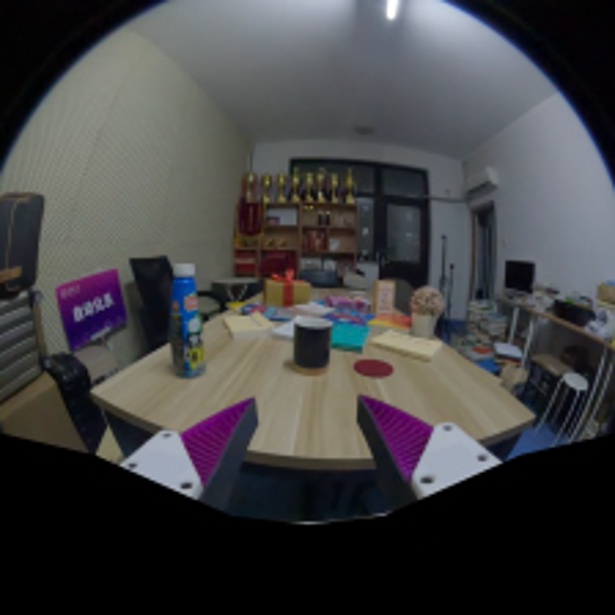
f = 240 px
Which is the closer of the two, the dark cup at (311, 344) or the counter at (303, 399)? the counter
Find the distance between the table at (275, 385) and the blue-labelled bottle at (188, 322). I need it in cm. roughly 19.6 centimeters
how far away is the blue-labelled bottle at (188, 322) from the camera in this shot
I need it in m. roughly 0.380 meters
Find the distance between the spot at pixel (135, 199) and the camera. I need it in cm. roughly 137.9 centimeters
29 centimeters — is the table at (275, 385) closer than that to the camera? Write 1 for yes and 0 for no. 0
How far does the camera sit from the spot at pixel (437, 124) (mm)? roughly 2250 millimeters
